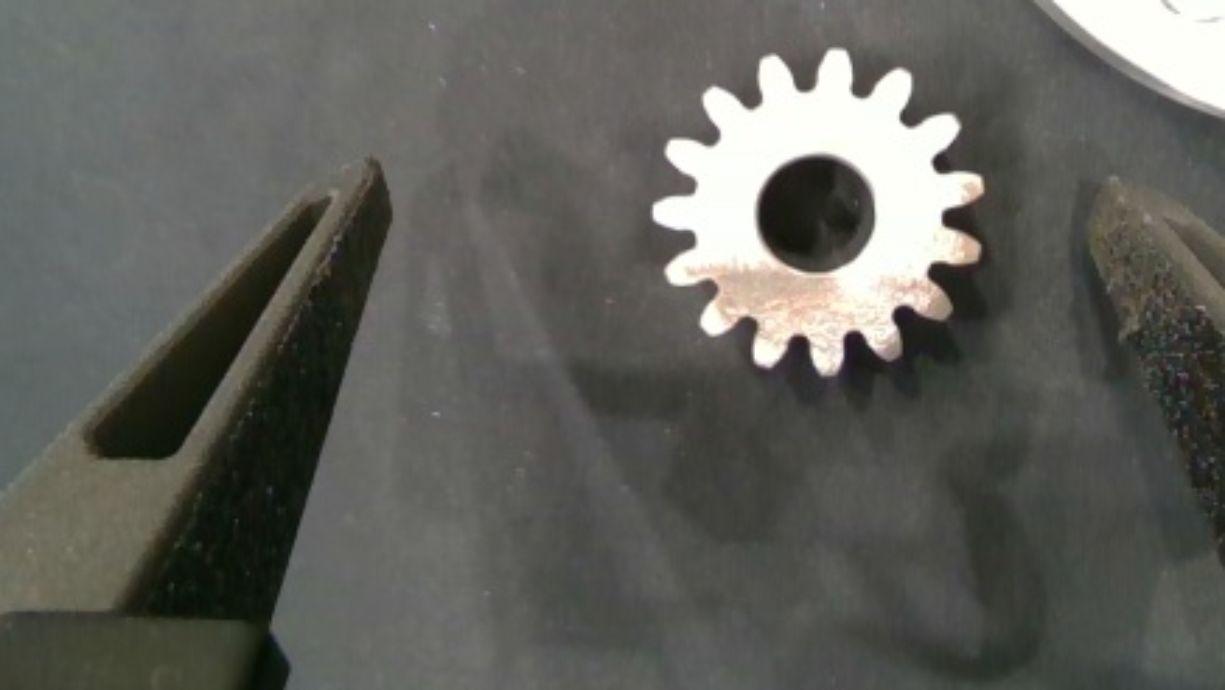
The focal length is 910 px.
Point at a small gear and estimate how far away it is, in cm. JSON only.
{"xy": [836, 127], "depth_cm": 13.0}
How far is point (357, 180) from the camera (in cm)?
11.8
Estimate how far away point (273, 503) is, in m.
0.089
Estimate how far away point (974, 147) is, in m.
0.139
